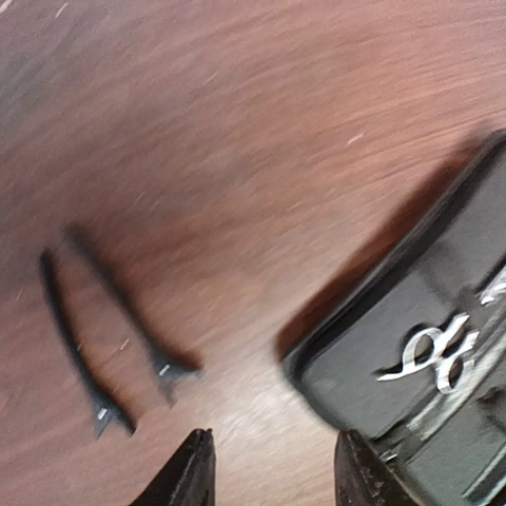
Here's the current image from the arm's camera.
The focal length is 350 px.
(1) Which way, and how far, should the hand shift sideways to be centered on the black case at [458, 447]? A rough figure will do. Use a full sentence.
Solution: The sideways correction needed to align the end effector with the black case at [458, 447] is 13 cm right.
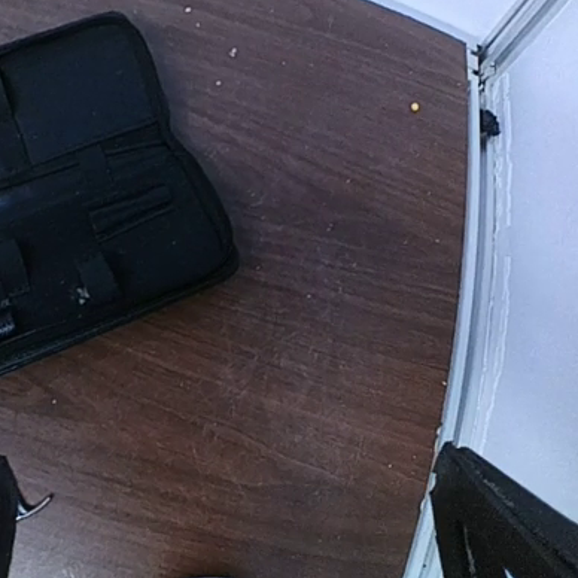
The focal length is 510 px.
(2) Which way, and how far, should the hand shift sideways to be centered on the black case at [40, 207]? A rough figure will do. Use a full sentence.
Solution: The sideways correction needed to align the end effector with the black case at [40, 207] is 11 cm left.
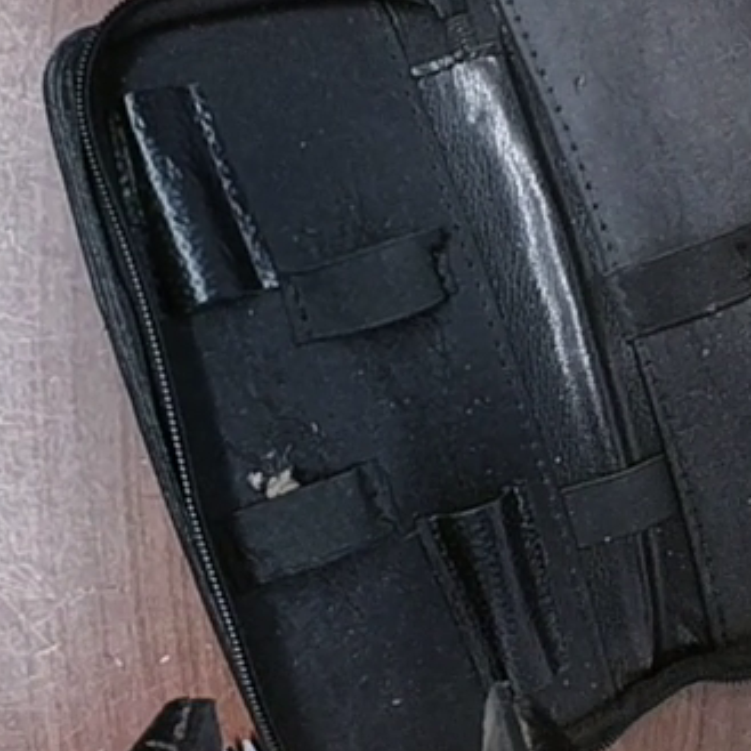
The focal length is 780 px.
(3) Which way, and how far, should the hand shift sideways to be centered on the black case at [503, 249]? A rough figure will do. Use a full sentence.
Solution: The sideways correction needed to align the end effector with the black case at [503, 249] is 4 cm right.
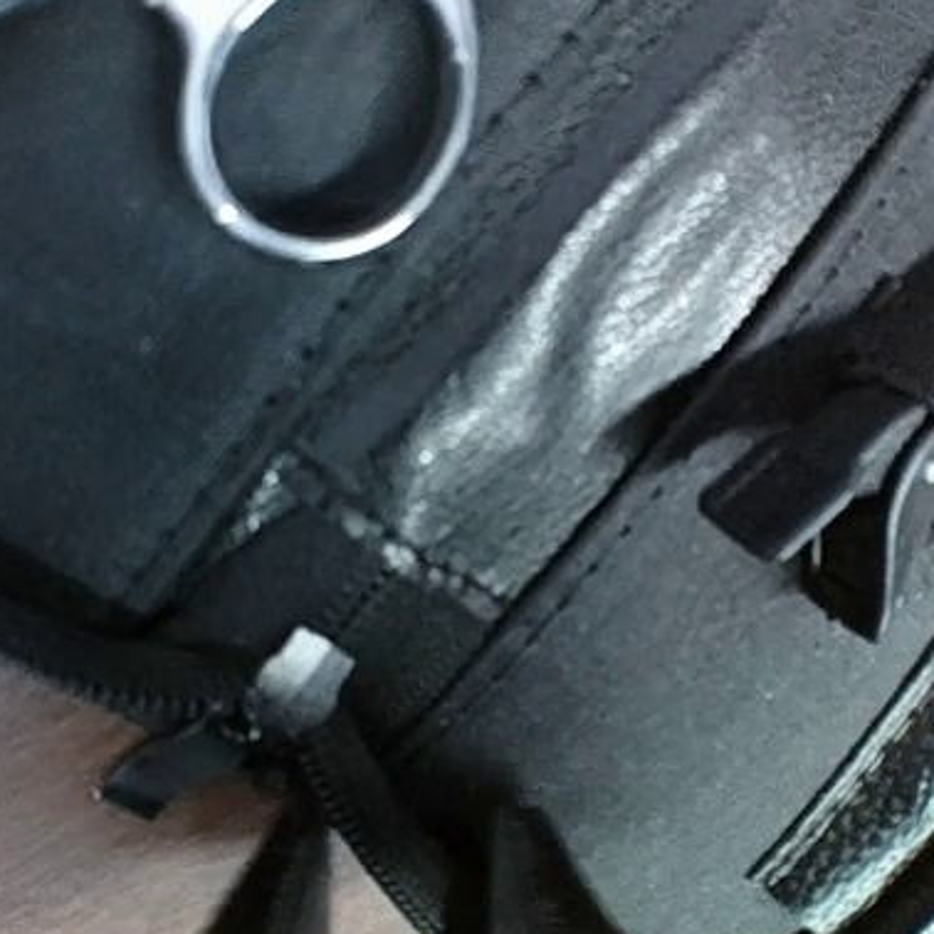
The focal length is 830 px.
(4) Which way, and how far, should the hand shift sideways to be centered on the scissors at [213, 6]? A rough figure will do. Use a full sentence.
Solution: The sideways correction needed to align the end effector with the scissors at [213, 6] is 2 cm left.
